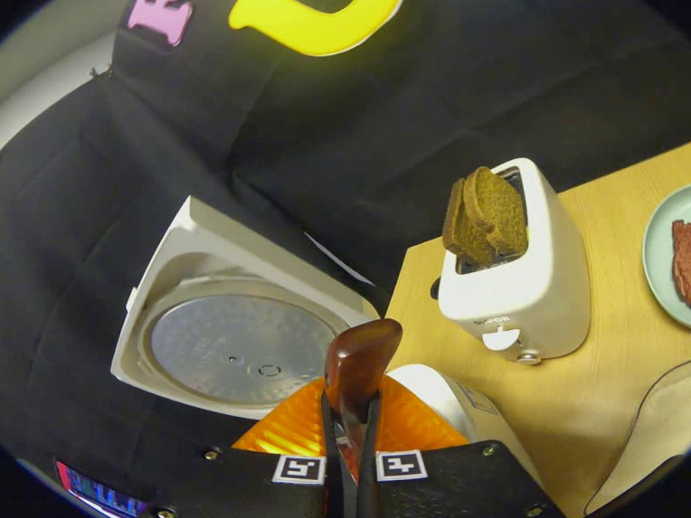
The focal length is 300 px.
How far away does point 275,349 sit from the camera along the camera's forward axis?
0.23m

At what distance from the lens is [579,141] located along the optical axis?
1.051 feet

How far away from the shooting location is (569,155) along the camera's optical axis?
0.35 m

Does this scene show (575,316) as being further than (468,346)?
No

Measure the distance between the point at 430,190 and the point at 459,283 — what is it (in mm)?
294

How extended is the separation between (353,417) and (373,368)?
33 millimetres

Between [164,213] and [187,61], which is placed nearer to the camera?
[187,61]

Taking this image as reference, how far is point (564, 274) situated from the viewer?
0.693ft

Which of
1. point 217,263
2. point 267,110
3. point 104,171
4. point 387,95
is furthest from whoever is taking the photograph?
point 104,171

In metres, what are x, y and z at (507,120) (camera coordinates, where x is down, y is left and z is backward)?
(-0.242, -0.253, -0.350)

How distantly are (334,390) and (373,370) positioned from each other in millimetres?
18

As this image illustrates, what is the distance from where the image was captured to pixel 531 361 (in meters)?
0.26

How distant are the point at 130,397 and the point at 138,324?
978 millimetres

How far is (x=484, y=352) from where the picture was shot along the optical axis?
0.37 meters

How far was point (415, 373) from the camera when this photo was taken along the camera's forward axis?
25.2cm

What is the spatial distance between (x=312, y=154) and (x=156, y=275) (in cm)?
44.9

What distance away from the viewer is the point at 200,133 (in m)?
0.57

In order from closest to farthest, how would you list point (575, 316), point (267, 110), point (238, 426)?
1. point (575, 316)
2. point (267, 110)
3. point (238, 426)

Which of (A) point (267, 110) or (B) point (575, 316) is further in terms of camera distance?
(A) point (267, 110)

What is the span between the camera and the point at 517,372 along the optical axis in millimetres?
302

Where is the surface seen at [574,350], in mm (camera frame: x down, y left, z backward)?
(127, -277, -252)

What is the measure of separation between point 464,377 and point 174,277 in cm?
39.3

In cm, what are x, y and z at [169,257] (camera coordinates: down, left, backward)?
(-0.1, 10.5, -15.0)
